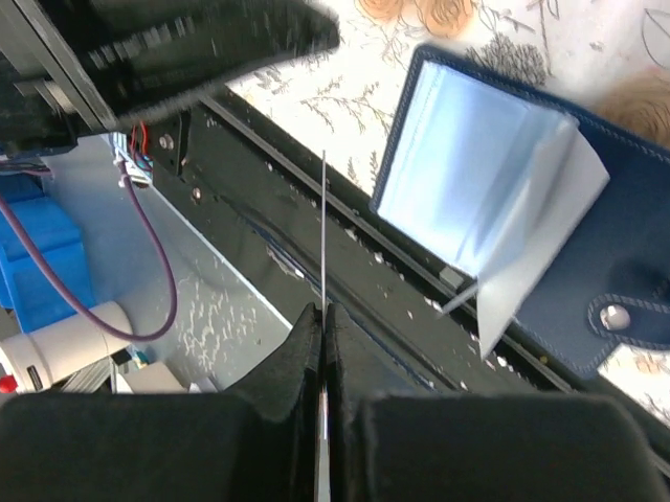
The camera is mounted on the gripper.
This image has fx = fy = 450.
The depth of pixel 624,149 is 7.1 in.
The depth of pixel 377,202 is 11.3 in.
The depth of pixel 271,106 is 12.9 in.
